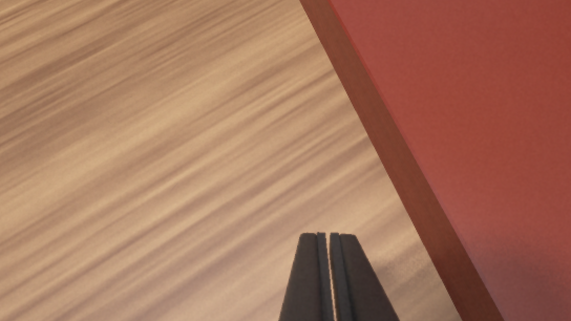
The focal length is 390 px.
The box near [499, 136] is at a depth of 10.9 centimeters.
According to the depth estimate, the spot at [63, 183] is 14.8 centimeters from the camera.
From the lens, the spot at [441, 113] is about 11.4 centimeters away.
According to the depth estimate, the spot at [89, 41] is 17.9 centimeters from the camera.
